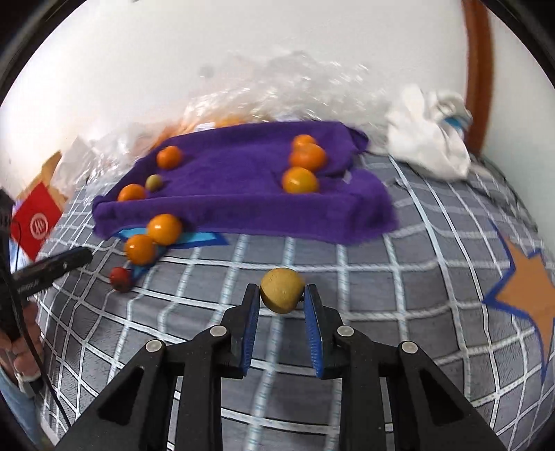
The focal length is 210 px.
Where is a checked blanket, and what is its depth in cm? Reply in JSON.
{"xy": [399, 277], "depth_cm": 14.2}
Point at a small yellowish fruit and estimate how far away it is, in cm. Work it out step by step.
Pixel: (282, 290)
Edge pixels: (270, 309), (292, 270)
Span in pixels = √((292 − 270)² + (309 − 270)²) = 45 px
Actual span ≈ 2.6 cm
Distance from the camera = focal length × actual span ÷ span in pixels = 210 × 2.6 ÷ 45 = 12.1 cm
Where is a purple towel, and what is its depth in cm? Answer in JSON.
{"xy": [235, 187], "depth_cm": 24.4}
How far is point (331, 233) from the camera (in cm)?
17.3
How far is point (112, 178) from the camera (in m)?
0.334
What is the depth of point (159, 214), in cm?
19.1
